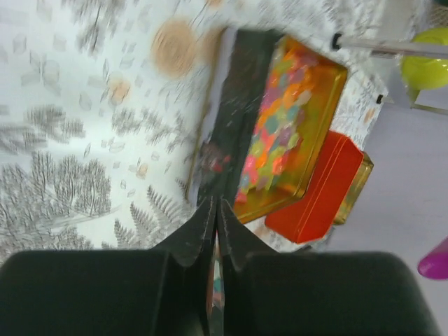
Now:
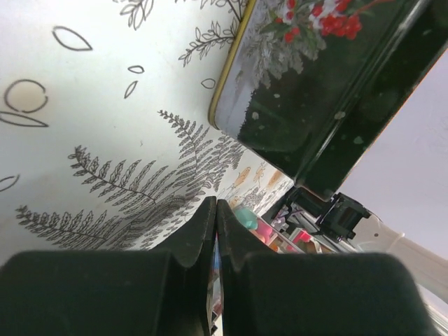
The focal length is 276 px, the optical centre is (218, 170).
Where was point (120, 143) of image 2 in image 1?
[161, 187]
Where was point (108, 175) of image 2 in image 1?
[156, 199]
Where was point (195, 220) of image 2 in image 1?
on the gripper
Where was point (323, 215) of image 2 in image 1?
hidden
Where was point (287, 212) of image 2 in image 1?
hidden
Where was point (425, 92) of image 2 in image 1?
[388, 186]
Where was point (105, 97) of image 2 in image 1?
[160, 170]
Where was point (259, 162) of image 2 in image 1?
hidden
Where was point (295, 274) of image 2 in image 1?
on the gripper
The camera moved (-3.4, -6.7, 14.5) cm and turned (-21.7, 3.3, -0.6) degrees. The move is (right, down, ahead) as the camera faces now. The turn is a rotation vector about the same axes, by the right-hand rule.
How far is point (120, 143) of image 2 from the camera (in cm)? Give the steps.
Same point in image 1: (161, 187)
Lens distortion: small
Corrected for the turn = (161, 187) rotated by (21.7, -3.3, 0.6) degrees = (141, 78)
Parallax in y = 78 − 143 = -65 px
Pixels from centre = 78 − 170 = -92 px
Depth = (focal length × move down − pixels from centre × move ahead) ÷ parallax = (276 × (-6.7) − (-92) × 14.5) ÷ (-65) = (-1849.2 − (-1334)) ÷ (-65) = -515.2 ÷ (-65) = 7.9 cm
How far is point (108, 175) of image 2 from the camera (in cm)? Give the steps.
Same point in image 1: (156, 199)
Lens distortion: small
Corrected for the turn = (156, 199) rotated by (21.7, -3.3, 0.6) degrees = (137, 91)
Parallax in y = 91 − 175 = -84 px
Pixels from centre = 91 − 170 = -79 px
Depth = (focal length × move down − pixels from centre × move ahead) ÷ parallax = (276 × (-6.7) − (-79) × 14.5) ÷ (-84) = (-1849.2 − (-1145.5)) ÷ (-84) = -703.7 ÷ (-84) = 8.4 cm
